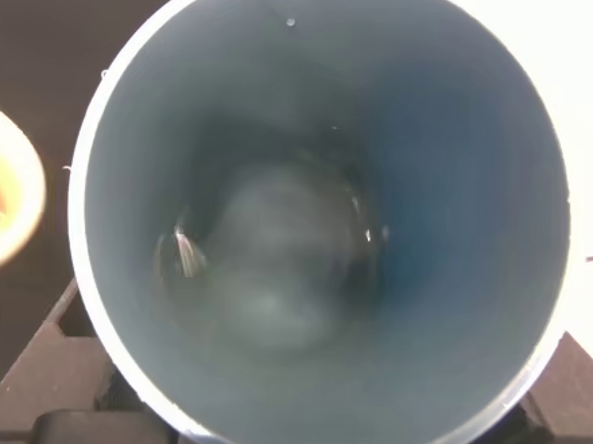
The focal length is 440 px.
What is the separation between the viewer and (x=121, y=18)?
0.332 m

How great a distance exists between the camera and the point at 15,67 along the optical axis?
0.276m

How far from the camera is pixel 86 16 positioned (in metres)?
0.314

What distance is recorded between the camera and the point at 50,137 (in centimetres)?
28.2

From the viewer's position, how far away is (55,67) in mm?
292

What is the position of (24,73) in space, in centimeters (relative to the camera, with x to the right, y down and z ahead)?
(-18.4, -10.1, 27.9)

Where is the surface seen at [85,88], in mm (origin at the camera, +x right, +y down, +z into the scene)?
(-153, -97, 303)

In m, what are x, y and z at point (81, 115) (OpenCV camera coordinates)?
(-0.152, -0.076, 0.297)

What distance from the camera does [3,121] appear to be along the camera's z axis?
183mm

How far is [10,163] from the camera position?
18.9cm

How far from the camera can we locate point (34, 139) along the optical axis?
0.275 m

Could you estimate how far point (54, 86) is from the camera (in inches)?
11.38
